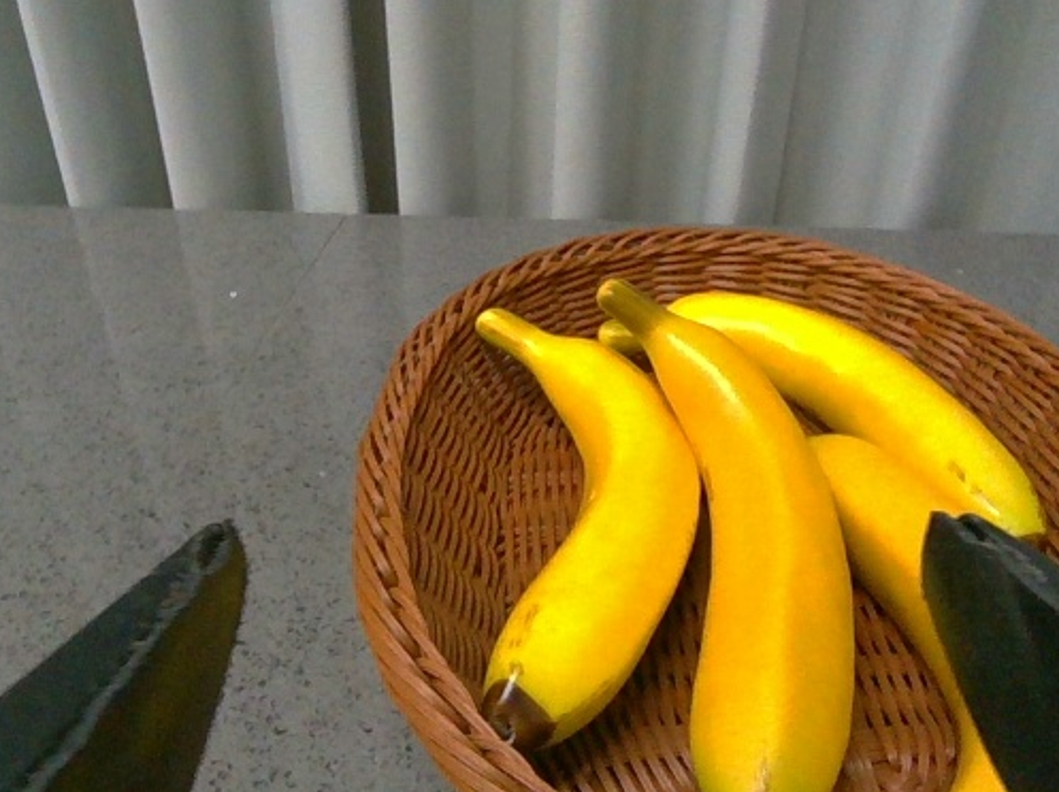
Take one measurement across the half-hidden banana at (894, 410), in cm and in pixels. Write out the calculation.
Real size ≈ 16.3 cm
Opposite edges: (716, 292), (1041, 508)
Size in pixels = √((1041 − 716)² + (508 − 292)²) = 390 px
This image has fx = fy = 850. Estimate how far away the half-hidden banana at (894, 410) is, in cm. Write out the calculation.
Depth = focal length × real size ÷ size in pixels = 850 × 16.3 ÷ 390 = 35.5 cm
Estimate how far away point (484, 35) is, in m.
0.591
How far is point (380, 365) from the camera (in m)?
0.440
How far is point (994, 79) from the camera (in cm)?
57.5
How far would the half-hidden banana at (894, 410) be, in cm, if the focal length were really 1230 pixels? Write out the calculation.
Depth = focal length × real size ÷ size in pixels = 1230 × 16.3 ÷ 390 = 51.4 cm
